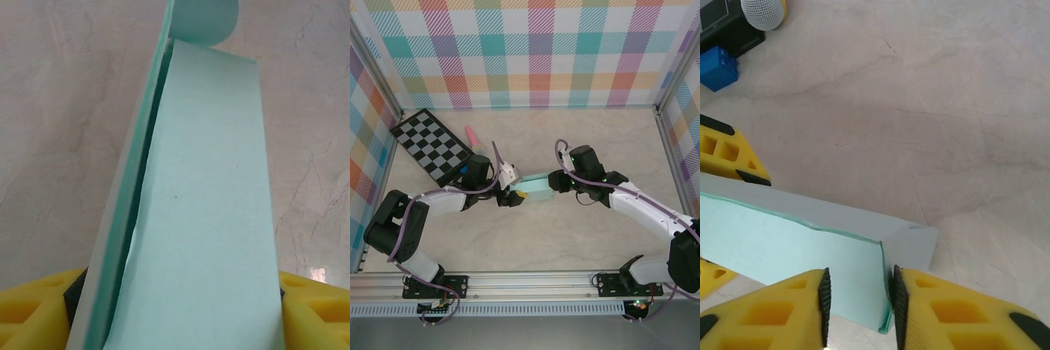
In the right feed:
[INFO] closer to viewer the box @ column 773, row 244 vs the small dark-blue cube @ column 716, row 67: the box
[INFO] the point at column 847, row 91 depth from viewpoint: 29.5cm
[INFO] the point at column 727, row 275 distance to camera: 15.4cm
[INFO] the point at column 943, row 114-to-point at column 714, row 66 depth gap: 6.7cm
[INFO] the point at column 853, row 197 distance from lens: 26.1cm
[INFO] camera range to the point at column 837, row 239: 12.4cm
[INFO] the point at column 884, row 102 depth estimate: 27.8cm
